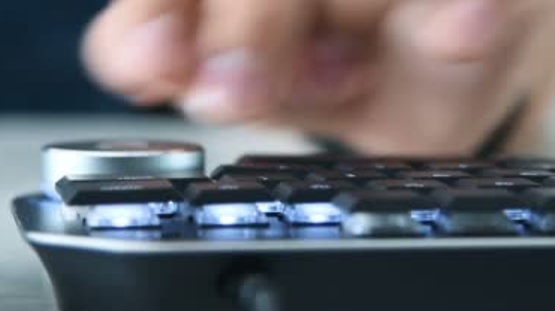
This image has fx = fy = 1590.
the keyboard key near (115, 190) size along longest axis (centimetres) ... 2.0
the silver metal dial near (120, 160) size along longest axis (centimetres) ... 3.0
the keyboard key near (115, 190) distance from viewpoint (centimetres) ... 25.5
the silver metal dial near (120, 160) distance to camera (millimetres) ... 291
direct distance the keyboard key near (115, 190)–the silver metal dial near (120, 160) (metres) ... 0.036
